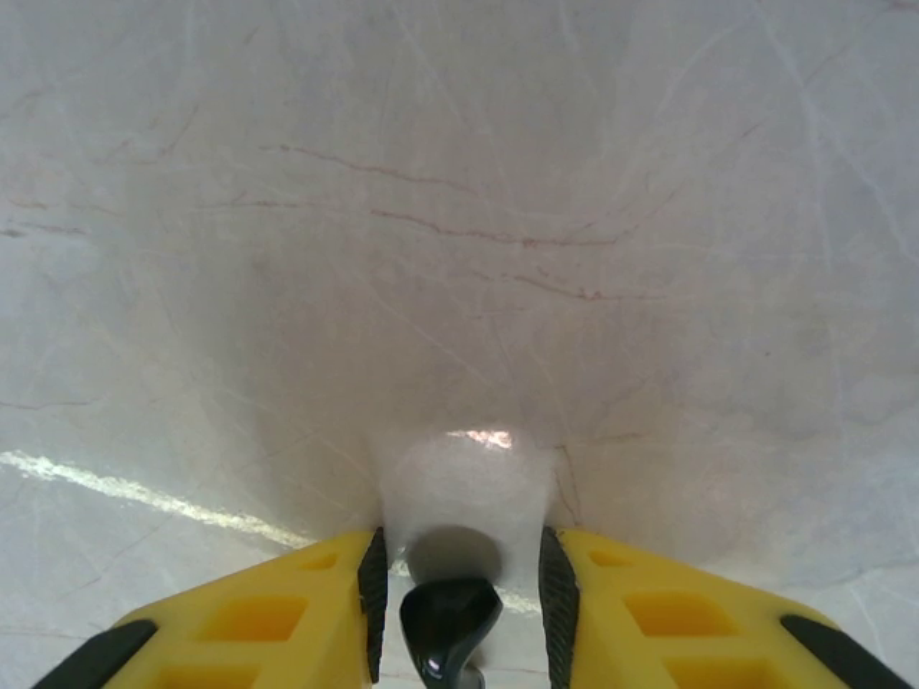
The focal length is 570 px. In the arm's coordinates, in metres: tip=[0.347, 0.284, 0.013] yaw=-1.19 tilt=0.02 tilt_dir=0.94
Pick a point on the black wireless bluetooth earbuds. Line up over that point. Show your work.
Black wireless bluetooth earbuds: pixel (450, 625)
Going straight down, the gripper lands at: (461, 559)
Error right in the image: about -0.001 m
Error up in the image: about -0.006 m
Image right, in the arm's axes = (cos(yaw), sin(yaw)) = (cos(-1.19), sin(-1.19)) = (0.372, -0.928)
Image up, in the arm's axes = (-sin(yaw), cos(yaw)) = (0.928, 0.372)
Move = error right * image right + error up * image up = -0.001 * (0.372, -0.928) + (-0.006) * (0.928, 0.372) = (-0.006, -0.001) m
Target = tip + move = (0.347, 0.284) + (-0.006, -0.001) = (0.341, 0.283) m
Distance to move = sqrt((-0.006)^2 + (-0.001)^2) = 0.006 m
Already lined up (within 0.02 m)? 0.006 < 0.02, so yes
